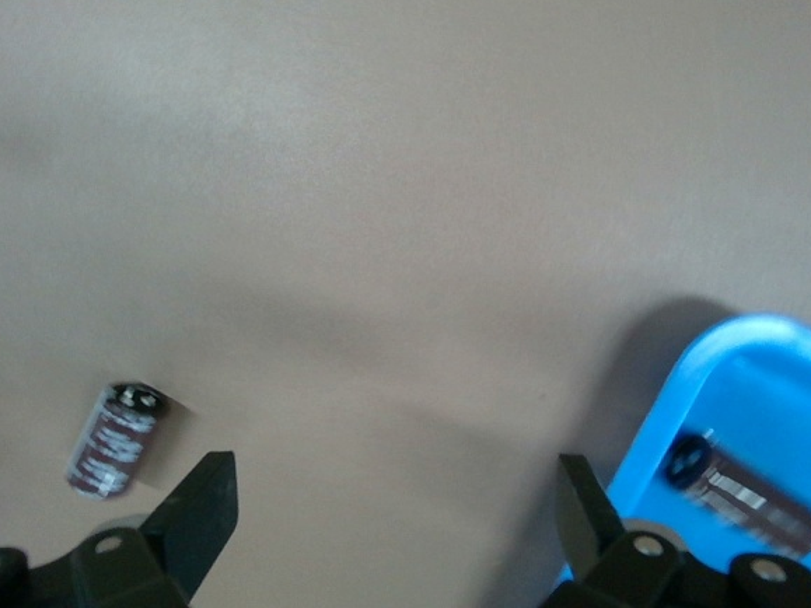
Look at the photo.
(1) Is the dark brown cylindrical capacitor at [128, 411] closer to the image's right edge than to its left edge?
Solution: No
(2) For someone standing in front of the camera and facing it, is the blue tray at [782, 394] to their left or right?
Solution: Left
